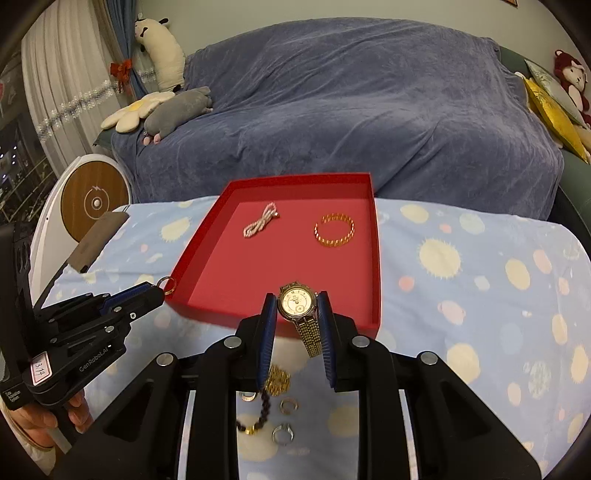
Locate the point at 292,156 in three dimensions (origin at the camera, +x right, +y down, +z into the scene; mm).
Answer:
(-12, -294, 763)

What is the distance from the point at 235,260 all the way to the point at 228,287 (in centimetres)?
4.4

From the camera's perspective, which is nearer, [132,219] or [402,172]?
[132,219]

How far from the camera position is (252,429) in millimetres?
159

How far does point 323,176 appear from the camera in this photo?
346 millimetres

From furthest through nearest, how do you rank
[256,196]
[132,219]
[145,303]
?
[132,219] → [256,196] → [145,303]

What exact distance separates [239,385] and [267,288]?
0.21 m

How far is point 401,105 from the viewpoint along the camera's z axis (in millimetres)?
706

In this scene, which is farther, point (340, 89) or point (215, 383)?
point (340, 89)

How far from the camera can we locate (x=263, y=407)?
0.577 ft

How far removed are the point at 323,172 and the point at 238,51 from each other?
1074mm

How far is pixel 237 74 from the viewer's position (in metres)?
1.08

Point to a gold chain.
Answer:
[277,380]

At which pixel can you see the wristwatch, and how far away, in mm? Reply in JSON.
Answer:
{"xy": [297, 301], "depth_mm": 120}

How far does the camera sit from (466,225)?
28.5 cm

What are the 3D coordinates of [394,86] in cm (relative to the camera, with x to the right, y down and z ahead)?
(44.9, -70.1, 79.2)

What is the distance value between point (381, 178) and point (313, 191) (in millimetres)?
443

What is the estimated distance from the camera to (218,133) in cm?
82.4

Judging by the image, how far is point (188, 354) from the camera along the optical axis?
0.22m

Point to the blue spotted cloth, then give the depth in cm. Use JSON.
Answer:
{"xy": [480, 295], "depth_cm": 20.6}

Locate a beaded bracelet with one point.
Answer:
(259, 414)
